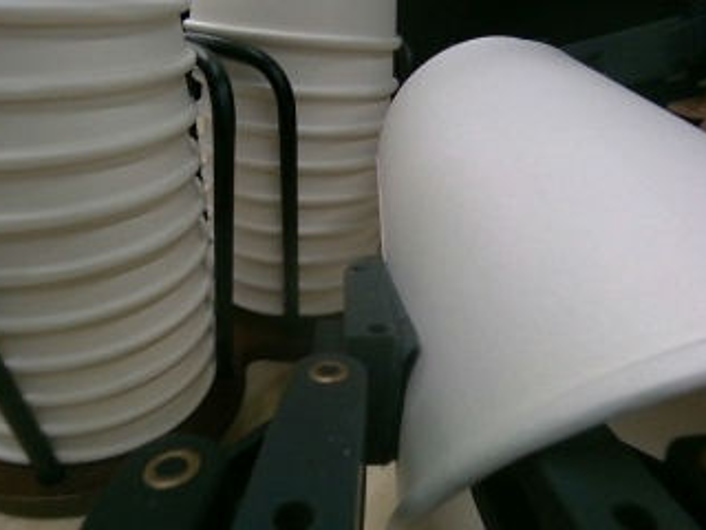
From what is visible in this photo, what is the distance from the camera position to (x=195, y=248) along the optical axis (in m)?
0.15

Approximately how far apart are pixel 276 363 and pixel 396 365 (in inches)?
5.77

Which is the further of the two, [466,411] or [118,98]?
[118,98]

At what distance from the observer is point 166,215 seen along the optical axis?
13.3cm

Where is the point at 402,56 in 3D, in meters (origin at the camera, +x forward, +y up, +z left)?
(0.211, 0.092, -0.022)

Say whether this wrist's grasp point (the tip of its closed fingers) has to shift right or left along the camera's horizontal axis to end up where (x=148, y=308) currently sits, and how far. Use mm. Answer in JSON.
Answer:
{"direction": "left", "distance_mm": 68}

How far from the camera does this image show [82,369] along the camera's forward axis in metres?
0.13

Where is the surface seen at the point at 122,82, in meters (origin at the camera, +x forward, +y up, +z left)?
(0.107, 0.041, 0.052)

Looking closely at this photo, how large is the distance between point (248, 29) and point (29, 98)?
3.35 inches

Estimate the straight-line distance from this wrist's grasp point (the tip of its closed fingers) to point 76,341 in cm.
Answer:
8.6

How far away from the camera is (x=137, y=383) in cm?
14.6

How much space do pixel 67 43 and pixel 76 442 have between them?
116 millimetres

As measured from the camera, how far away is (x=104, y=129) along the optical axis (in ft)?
0.36

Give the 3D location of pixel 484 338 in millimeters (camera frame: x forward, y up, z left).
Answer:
(66, -10, -18)

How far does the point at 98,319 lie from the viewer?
0.13m

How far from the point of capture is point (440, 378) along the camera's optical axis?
2.81 inches

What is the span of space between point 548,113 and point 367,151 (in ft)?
0.40

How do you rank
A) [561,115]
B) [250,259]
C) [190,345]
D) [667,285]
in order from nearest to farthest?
[667,285], [561,115], [190,345], [250,259]

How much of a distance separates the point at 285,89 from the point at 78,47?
0.07 m

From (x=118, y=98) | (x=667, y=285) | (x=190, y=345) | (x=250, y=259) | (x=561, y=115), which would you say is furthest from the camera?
(x=250, y=259)

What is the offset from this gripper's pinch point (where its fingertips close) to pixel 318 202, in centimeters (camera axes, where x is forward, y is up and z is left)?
(7.5, 3.2, 2.2)

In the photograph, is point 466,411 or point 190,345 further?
point 190,345

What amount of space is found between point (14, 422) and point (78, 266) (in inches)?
2.09

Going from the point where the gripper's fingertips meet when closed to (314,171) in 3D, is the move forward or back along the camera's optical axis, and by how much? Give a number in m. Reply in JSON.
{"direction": "forward", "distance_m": 0.069}

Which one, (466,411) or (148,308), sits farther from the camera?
(148,308)

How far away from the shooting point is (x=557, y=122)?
7.3 centimetres

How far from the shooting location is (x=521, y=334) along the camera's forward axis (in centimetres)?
6.1
